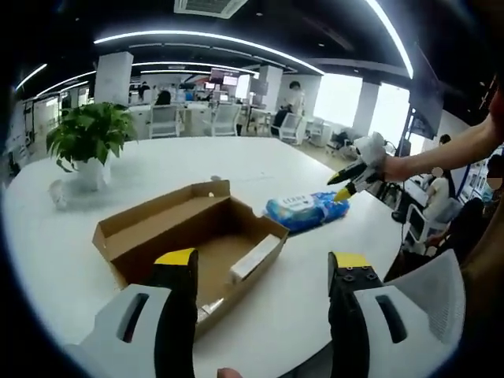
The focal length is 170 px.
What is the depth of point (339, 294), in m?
0.064
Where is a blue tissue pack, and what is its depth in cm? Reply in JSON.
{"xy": [300, 213], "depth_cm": 40.6}
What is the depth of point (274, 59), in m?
4.834
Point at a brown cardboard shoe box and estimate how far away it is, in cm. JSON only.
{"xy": [237, 243], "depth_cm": 35.8}
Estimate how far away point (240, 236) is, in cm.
37.8
